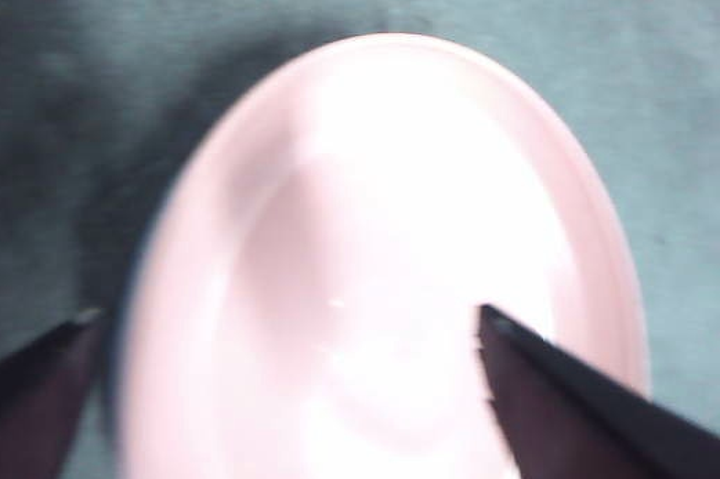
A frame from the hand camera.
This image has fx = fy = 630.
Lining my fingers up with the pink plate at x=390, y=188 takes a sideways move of 0.035 m right.
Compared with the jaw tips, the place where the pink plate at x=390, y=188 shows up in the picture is higher.
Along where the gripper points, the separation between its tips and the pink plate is 0.099 m.
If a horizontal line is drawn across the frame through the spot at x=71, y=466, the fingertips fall above it.
